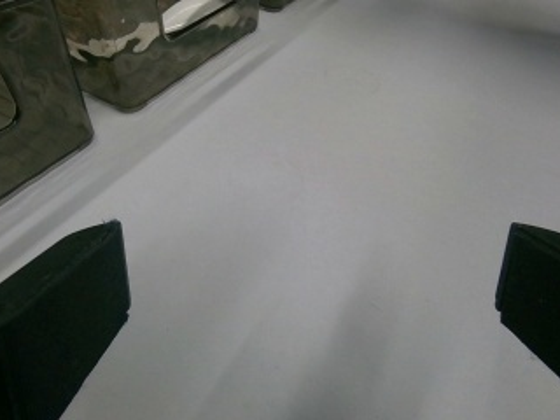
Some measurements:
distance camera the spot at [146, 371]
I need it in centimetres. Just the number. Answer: 13.5
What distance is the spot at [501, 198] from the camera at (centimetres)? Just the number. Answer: 21.1
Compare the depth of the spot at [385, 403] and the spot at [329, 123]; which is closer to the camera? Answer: spot at [385, 403]
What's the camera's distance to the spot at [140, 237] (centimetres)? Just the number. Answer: 17.2
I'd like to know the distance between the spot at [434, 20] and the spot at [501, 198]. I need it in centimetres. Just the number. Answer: 22.8
